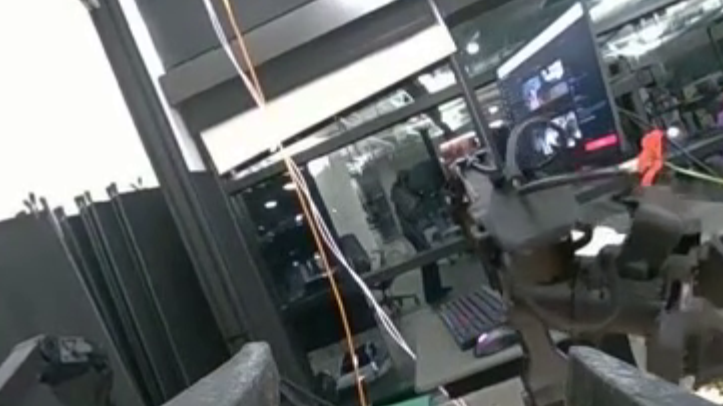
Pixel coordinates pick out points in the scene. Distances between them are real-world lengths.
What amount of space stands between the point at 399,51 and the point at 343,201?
0.91 meters

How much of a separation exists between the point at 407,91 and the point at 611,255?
344.5 cm

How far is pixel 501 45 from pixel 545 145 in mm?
2332

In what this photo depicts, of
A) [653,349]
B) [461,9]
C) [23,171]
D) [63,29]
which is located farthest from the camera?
[461,9]

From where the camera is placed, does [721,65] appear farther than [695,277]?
Yes

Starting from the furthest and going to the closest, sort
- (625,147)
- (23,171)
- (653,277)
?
(23,171)
(625,147)
(653,277)

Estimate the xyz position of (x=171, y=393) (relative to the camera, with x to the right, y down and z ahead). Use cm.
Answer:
(-84.0, 84.3, 282.1)

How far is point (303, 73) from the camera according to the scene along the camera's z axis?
12.449 ft

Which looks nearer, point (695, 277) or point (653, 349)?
point (653, 349)

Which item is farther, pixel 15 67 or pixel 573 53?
pixel 15 67

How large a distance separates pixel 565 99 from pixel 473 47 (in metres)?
2.44

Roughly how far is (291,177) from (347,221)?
0.43 m

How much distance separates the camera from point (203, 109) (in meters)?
3.92

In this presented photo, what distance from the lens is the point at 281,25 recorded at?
370.0 cm

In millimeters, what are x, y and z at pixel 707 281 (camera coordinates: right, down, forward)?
(264, 60, 484)

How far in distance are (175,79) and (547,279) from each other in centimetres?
374.9

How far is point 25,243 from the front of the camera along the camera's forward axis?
250.9cm

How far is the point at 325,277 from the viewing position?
379.3cm

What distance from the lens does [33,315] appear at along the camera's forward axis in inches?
95.43

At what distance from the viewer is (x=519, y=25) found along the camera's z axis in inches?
147.48

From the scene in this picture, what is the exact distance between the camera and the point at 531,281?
0.47 m

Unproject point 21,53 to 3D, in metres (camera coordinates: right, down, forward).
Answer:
(-1.570, -0.689, 3.070)

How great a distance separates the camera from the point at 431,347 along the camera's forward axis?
1.53m
